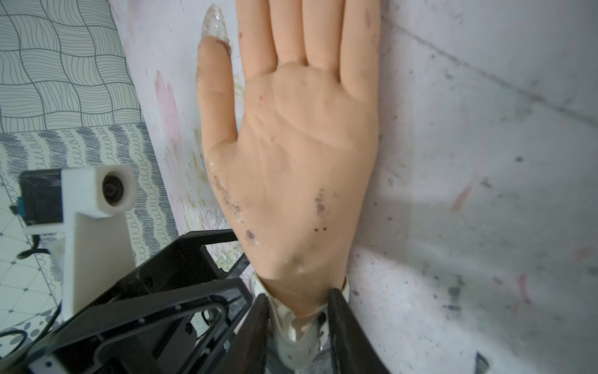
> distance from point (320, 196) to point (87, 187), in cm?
13.5
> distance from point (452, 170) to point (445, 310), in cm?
5.7
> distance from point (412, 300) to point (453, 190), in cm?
5.5
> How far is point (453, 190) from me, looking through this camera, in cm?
7.6
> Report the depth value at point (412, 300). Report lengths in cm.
9.9
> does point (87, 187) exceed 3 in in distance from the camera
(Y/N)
Y.
